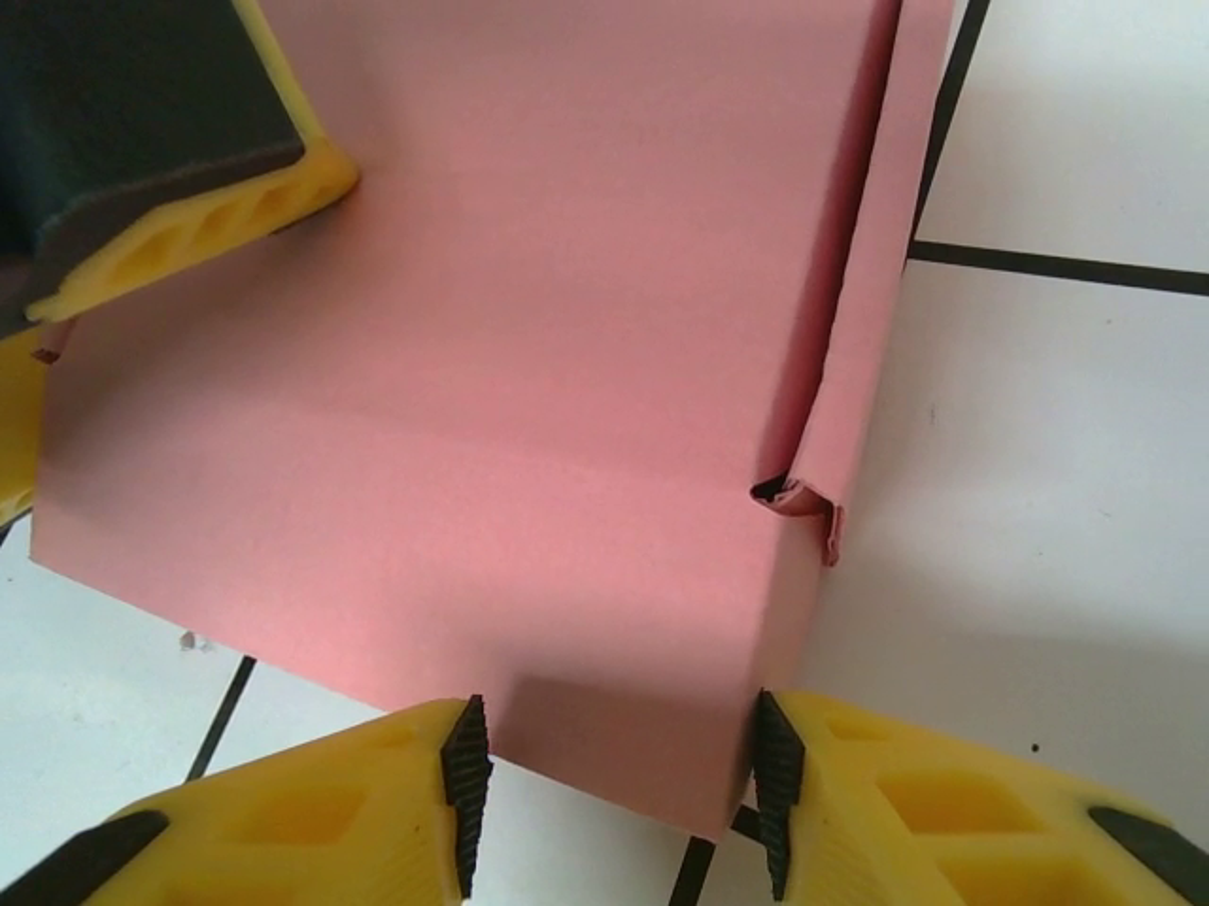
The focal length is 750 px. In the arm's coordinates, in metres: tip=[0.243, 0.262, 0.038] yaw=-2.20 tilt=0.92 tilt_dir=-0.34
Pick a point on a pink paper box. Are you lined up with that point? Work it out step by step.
Pink paper box: at (475, 378)
Going straight down, the gripper lands at: (620, 736)
Gap right in the image ≈ -0.018 m
Gap up in the image ≈ 0.050 m
Image right, in the arm's axes = (cos(yaw), sin(yaw)) = (cos(-2.20), sin(-2.20)) = (-0.589, -0.808)
Image up, in the arm's axes = (-sin(yaw), cos(yaw)) = (0.808, -0.589)
Move = gap right · image right + gap up · image up = -0.018 · (-0.589, -0.808) + 0.050 · (0.808, -0.589) = (0.051, -0.015) m
New position = tip + move = (0.243, 0.262) + (0.051, -0.015) = (0.294, 0.247) m
Length of the move = √(0.051² + (-0.015)²) = 0.053 m
Lined up (within 0.02 m)? 0.053 ≥ 0.02, so no
